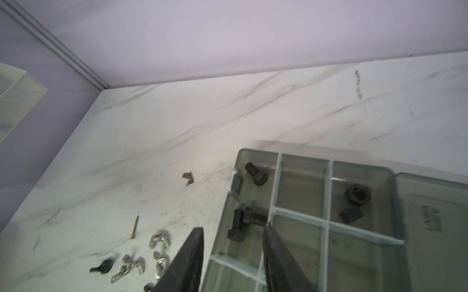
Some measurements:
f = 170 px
With respect to the fingers, the brass screw at [134, 229] is located on the left.
From the lens, the brass screw at [134, 229] is about 0.32 m away.
